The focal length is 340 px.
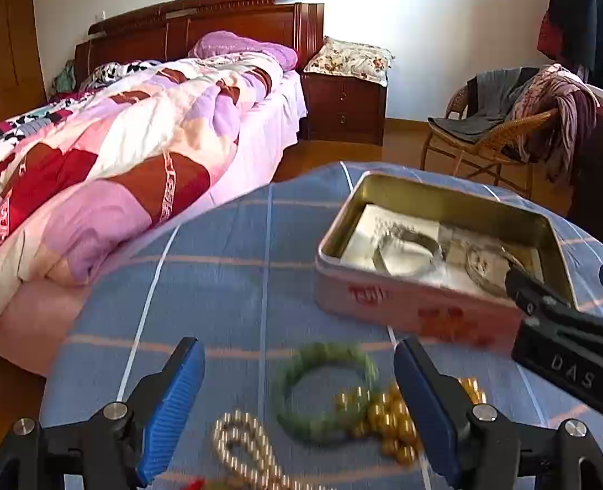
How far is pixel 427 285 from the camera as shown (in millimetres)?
204

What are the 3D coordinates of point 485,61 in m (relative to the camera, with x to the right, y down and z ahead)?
(1.344, -1.349, 1.959)

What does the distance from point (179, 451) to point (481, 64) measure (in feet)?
8.88

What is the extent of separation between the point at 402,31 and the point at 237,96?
1.62 m

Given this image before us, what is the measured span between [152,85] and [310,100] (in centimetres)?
107.4

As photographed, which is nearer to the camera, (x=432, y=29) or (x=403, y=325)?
(x=403, y=325)

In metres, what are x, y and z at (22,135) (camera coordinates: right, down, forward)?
(-1.008, -0.407, 0.876)

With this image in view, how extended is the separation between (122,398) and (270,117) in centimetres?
128.5

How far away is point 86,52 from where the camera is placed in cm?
206.6

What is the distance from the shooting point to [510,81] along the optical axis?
1161 mm

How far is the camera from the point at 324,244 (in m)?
0.24

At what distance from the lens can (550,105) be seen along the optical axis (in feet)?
2.72

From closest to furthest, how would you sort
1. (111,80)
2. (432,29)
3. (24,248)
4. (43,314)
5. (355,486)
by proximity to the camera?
(355,486) < (24,248) < (43,314) < (111,80) < (432,29)

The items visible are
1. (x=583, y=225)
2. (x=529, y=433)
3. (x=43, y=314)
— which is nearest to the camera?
(x=529, y=433)

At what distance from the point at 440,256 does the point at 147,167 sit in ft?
1.76

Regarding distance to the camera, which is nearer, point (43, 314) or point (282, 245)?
point (282, 245)

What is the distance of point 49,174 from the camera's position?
2.031 feet

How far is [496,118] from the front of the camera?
119.2cm

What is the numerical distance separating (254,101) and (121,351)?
1.23 meters

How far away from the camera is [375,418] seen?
16.2cm

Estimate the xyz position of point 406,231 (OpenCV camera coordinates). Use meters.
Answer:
(0.093, -0.012, 0.291)

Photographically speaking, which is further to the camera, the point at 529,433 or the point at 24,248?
the point at 24,248

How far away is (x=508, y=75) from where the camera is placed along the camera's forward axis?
3.839ft
